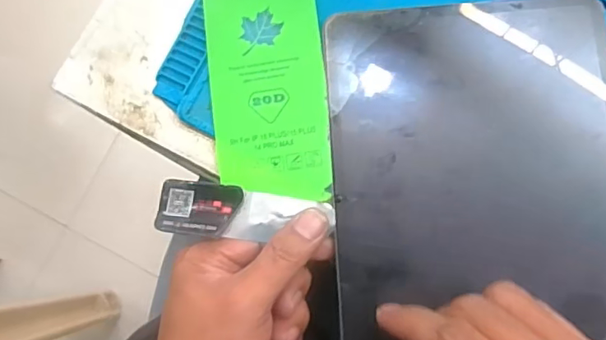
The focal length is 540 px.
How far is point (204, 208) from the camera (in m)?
0.33
